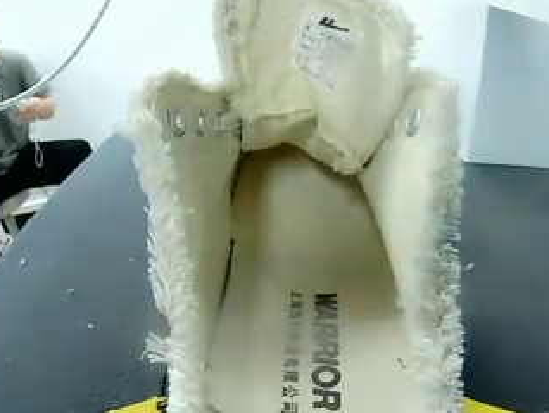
Of pixel <130, 197> and the insole located at <309, 362>, the one in front from the camera's view is the insole located at <309, 362>.
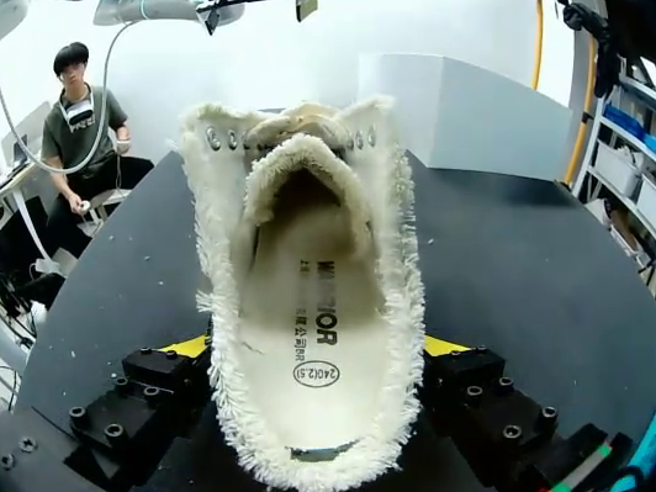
Of the pale insole located at <312, 311> and pixel <411, 241>, the one in front from the camera's view is pixel <411, 241>.
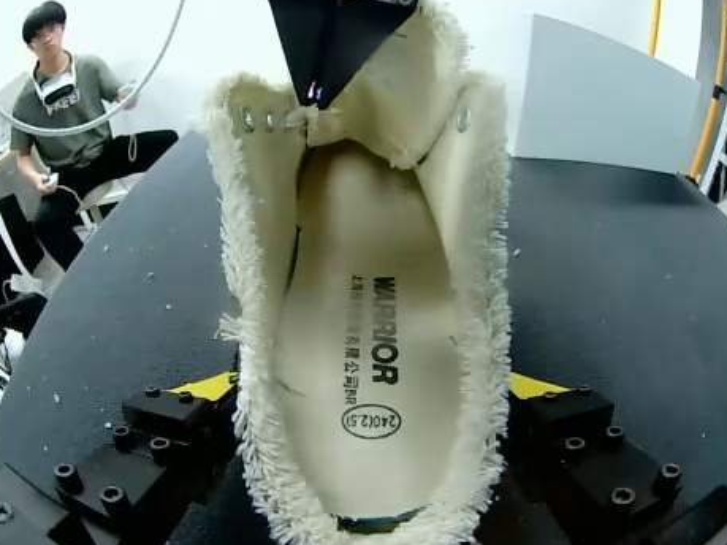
Of pixel <504, 504> and pixel <194, 208>, the one in front from the camera's view is pixel <504, 504>.
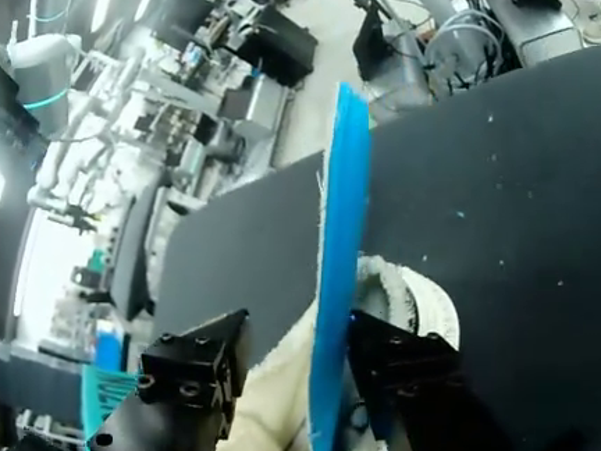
Of pixel <107, 132> and pixel <312, 54>, the one in front from the camera's view is pixel <107, 132>.
